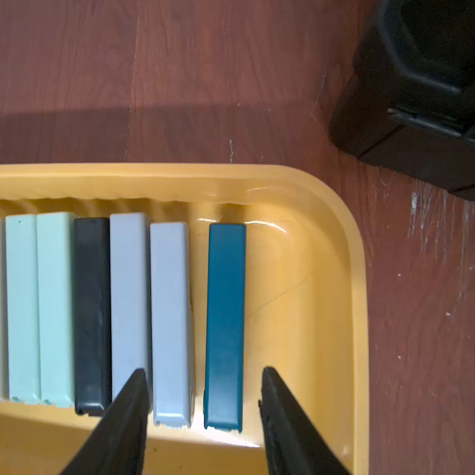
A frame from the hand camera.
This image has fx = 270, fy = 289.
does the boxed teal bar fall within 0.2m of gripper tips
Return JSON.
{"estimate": true}
